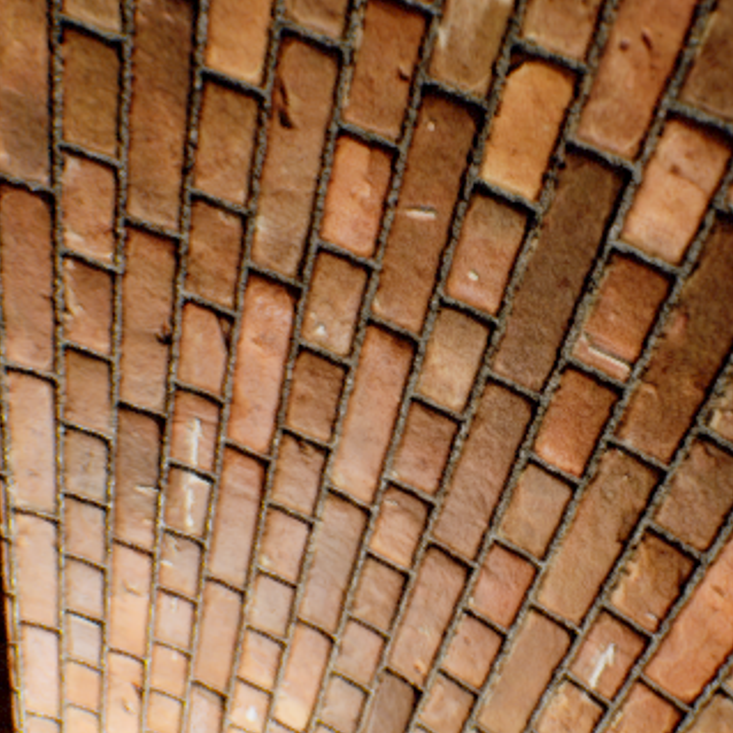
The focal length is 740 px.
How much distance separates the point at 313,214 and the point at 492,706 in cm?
83

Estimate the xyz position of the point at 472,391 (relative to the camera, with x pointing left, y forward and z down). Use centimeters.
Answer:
(-15, 100, 4)

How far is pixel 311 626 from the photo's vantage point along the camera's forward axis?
1.35 metres

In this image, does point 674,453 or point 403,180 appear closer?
point 674,453

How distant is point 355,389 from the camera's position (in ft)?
3.61

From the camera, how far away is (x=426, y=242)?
37.5 inches

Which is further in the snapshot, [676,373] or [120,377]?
[120,377]

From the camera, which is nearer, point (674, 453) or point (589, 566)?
point (674, 453)

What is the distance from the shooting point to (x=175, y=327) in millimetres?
1185

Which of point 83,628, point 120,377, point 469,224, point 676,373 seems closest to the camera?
point 676,373

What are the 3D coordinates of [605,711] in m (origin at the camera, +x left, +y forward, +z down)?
(-0.36, 1.03, 0.52)

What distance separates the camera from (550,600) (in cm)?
104

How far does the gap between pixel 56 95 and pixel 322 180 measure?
37cm

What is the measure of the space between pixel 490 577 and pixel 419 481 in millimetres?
185

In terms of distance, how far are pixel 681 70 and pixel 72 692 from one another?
1.72 m

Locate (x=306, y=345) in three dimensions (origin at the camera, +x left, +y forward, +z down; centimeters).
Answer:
(8, 110, -3)

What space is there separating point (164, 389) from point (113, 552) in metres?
0.41

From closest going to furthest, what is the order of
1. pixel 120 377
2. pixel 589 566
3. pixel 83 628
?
pixel 589 566 → pixel 120 377 → pixel 83 628

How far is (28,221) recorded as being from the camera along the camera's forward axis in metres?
1.18

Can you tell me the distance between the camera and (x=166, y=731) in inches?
66.7

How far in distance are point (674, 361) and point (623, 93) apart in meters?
0.30

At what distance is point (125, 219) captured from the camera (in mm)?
1129

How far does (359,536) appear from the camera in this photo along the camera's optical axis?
121cm
